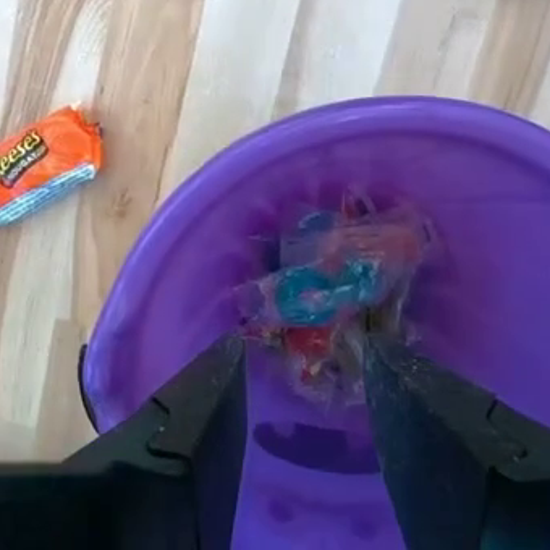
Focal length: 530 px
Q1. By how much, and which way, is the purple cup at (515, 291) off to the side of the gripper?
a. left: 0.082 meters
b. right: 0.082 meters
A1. b.

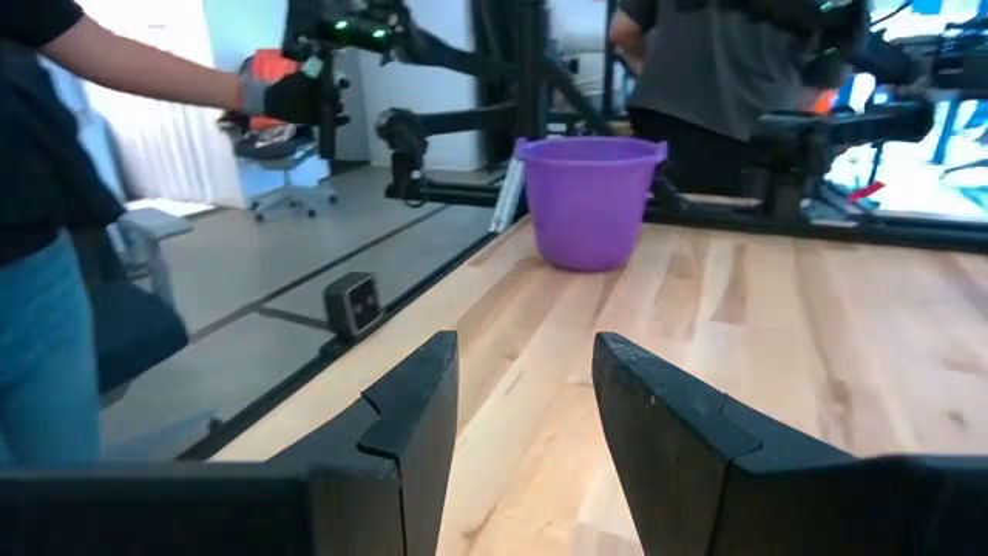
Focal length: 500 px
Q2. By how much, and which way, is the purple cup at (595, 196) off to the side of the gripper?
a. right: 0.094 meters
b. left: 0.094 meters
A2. a.

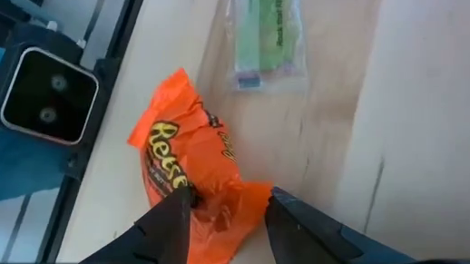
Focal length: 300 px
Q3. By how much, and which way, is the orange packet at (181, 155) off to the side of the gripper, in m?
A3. Left: 0.020 meters.

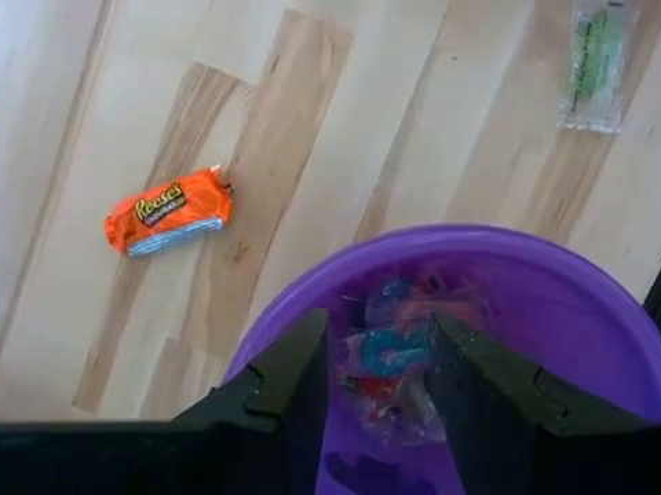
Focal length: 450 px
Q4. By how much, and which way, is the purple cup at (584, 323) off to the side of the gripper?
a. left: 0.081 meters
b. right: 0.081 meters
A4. b.

